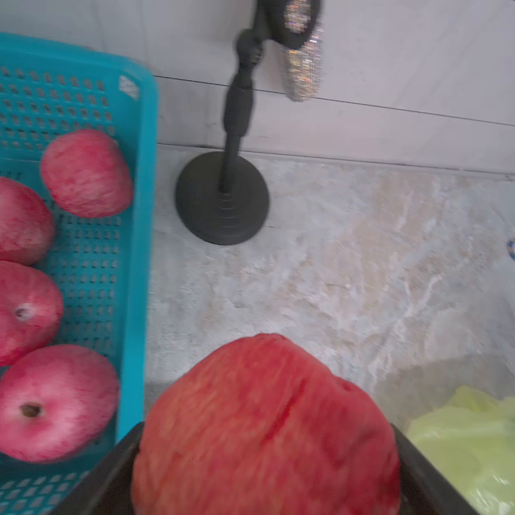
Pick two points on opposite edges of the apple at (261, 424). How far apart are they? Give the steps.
Actual size ~ 6.0 cm
Opposite edges: (146, 424), (389, 424)
Size in the image = 389 - 146 = 243 px
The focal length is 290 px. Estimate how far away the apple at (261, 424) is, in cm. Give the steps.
Depth = focal length * actual size / size in the image = 290 * 6.0 / 243 = 7.2 cm
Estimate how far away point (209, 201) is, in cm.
32.4
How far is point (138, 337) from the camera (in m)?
0.185
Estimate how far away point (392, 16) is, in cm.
26.9
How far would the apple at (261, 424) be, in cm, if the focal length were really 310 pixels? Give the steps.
Depth = focal length * actual size / size in the image = 310 * 6.0 / 243 = 7.7 cm
